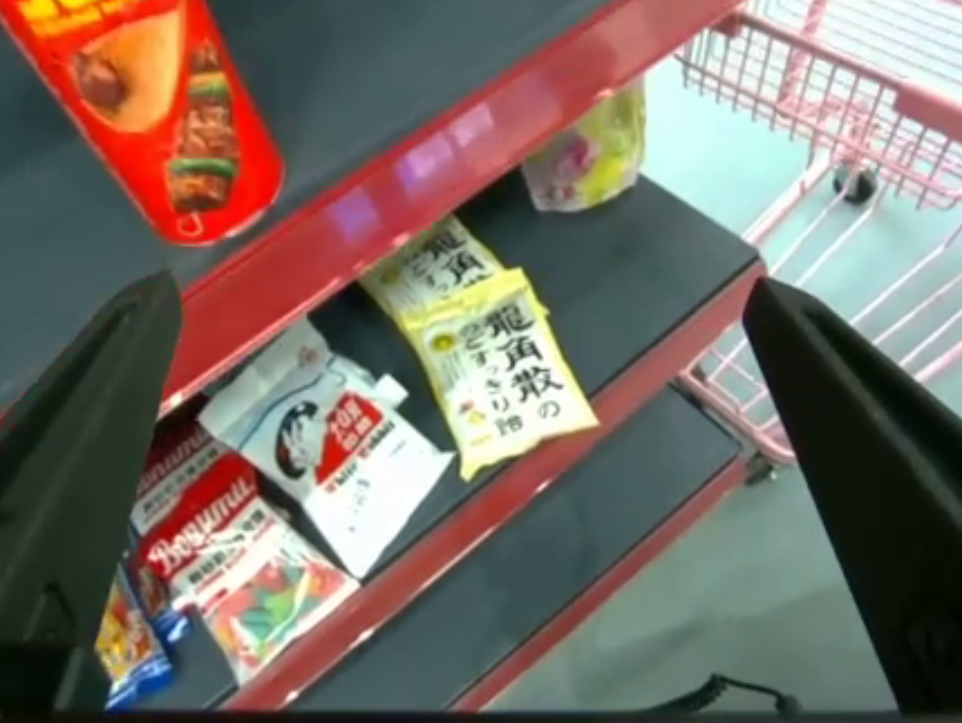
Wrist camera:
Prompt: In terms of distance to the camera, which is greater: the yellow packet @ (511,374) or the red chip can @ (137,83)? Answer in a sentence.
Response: Ranking the yellow packet @ (511,374) and the red chip can @ (137,83) by depth, the farther comes out as the yellow packet.

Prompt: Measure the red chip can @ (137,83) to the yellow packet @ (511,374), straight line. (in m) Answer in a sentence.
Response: A string stretched from the red chip can @ (137,83) to the yellow packet @ (511,374) would measure 0.500 metres.

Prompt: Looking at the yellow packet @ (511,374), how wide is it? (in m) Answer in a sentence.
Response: The true width of the yellow packet @ (511,374) is 0.124 metres.

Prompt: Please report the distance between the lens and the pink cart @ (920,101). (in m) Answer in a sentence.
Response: The pink cart @ (920,101) is at a depth of 0.557 metres.

